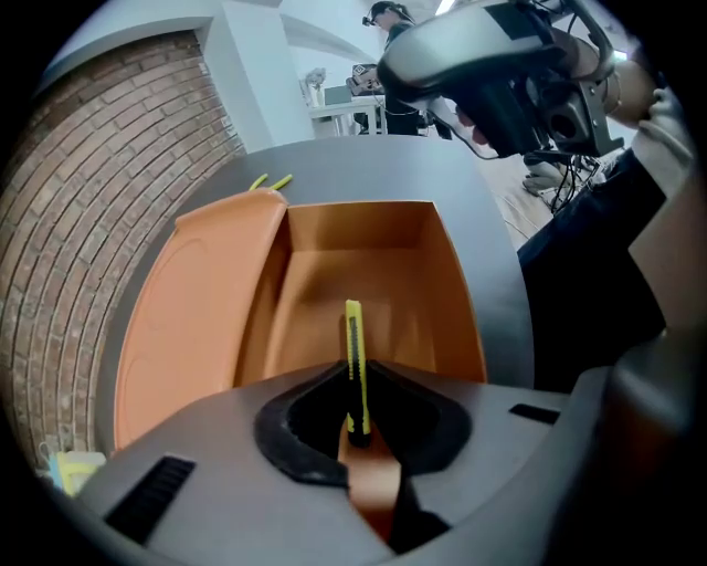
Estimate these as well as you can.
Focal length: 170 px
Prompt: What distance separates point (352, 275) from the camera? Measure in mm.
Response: roughly 151 mm

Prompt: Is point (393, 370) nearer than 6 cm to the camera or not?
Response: no

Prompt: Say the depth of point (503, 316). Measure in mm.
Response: roughly 119 mm

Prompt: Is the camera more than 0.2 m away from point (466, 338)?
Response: no

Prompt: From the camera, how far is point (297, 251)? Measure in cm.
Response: roughly 16.7 cm

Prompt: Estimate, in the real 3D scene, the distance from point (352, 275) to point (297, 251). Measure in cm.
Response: roughly 6.5 cm

